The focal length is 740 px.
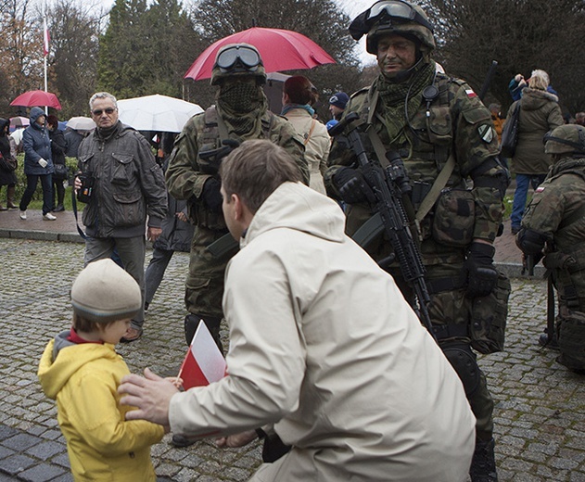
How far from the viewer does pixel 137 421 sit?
8.04 ft

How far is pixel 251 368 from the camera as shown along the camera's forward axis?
1838 millimetres

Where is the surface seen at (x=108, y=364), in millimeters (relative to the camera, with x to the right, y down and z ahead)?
(-626, 422, 2512)

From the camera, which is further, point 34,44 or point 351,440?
point 34,44

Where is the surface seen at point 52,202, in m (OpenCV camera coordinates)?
(-4.60, -0.74, 14.12)

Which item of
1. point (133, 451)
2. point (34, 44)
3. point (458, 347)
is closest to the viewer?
point (133, 451)

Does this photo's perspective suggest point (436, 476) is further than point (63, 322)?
No

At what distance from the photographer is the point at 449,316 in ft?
11.4

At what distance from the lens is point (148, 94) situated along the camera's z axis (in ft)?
151

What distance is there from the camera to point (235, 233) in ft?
7.44

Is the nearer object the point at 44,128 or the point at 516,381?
the point at 516,381

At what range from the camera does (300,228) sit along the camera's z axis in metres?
2.03

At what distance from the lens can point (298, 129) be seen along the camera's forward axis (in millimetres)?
7039

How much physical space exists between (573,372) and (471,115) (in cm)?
237

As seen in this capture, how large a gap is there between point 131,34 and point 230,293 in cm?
5108

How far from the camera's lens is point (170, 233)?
6.40 meters

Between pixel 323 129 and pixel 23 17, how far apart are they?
42082 millimetres

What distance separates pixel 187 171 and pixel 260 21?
23562mm

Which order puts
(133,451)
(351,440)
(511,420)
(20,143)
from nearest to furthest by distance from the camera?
(351,440) → (133,451) → (511,420) → (20,143)

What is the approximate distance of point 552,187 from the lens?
16.3 feet

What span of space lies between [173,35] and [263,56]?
32410 millimetres

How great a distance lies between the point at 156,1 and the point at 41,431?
58.8 metres

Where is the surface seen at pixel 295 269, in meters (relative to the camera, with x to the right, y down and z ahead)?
(0.01, 0.07, 1.91)
